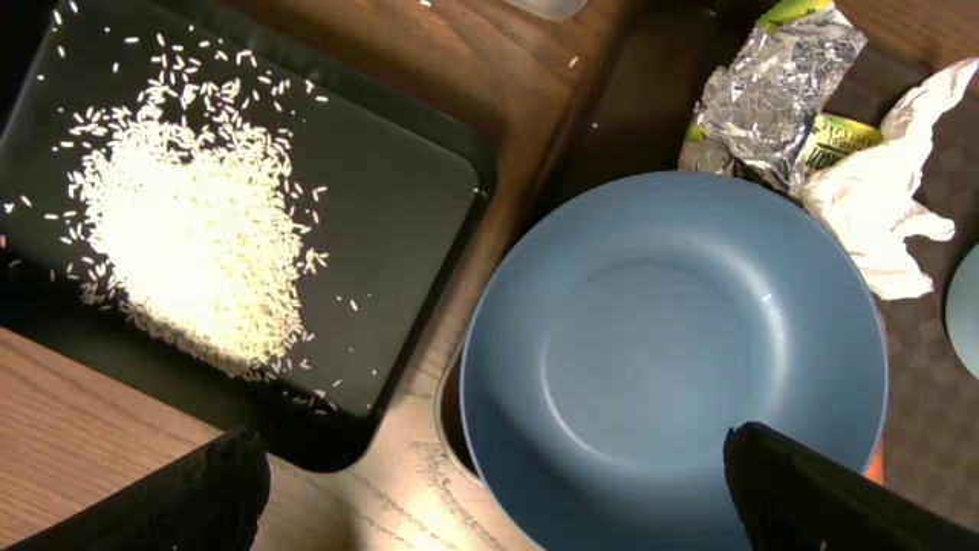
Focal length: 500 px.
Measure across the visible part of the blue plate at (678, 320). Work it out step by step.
Real span: about 19.7 cm
Edge pixels: (464, 361), (886, 361)
Apparent span = 886 - 464 = 422 px
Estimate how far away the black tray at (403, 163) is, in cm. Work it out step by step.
Real span: about 20.8 cm
Edge pixels: (115, 379), (278, 34)
Apparent span = sqrt((278 - 115)^2 + (379 - 34)^2) = 382 px
Distance = focal length * real span / apparent span = 500 * 20.8 / 382 = 27.2 cm
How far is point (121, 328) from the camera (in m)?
0.28
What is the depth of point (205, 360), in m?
0.28
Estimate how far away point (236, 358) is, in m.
0.28
